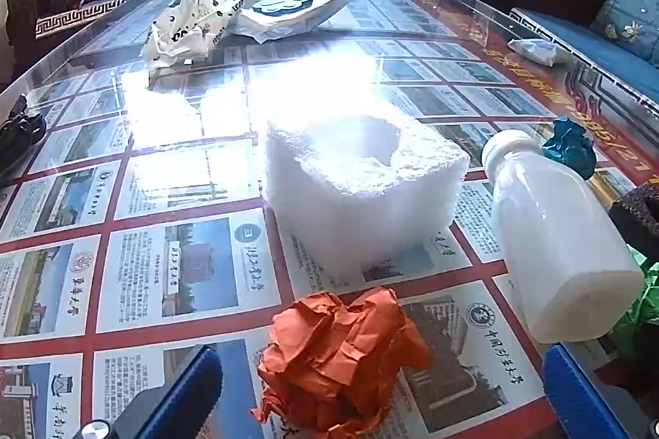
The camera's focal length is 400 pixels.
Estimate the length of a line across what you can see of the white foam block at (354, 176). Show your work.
Actual size ≈ 9.8 cm
Opposite edges: (278, 215), (439, 133)
Apparent size = √((439 − 278)² + (215 − 133)²) = 181 px
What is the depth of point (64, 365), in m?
0.135
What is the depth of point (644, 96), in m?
0.849
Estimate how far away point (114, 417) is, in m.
0.126
